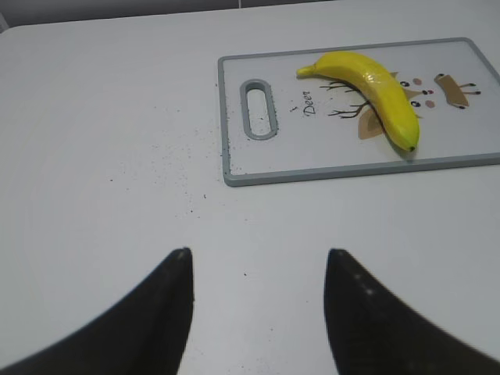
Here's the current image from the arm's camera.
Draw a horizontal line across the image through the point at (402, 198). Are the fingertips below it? Yes.
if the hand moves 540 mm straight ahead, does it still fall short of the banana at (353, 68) No.
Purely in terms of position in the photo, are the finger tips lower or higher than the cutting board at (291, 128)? Lower.
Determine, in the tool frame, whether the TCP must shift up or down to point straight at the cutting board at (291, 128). Down.
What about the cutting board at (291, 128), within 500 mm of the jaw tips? Yes.
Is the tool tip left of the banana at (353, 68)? Yes.
